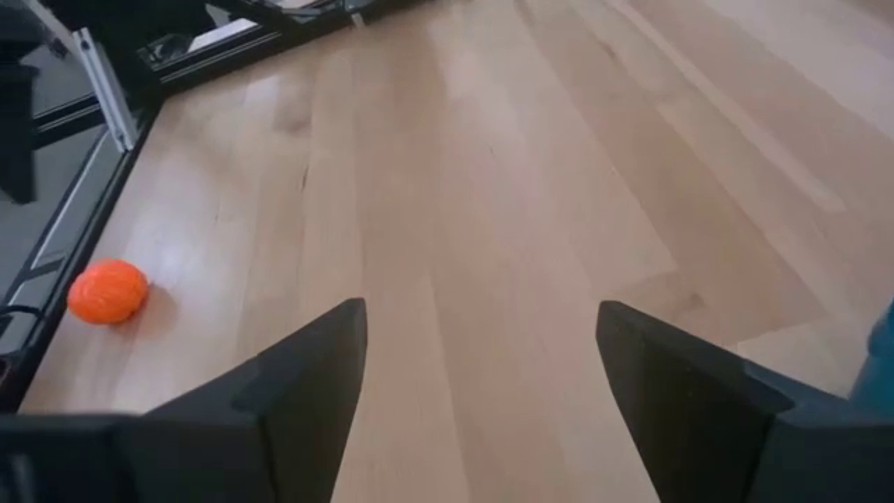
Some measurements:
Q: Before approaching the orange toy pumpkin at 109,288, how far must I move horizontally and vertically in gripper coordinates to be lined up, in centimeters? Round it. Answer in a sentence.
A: The gripper should go 27 centimeters to the left and 9 centimeters down.
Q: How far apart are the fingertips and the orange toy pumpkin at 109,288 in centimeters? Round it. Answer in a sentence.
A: It's 36 centimeters.
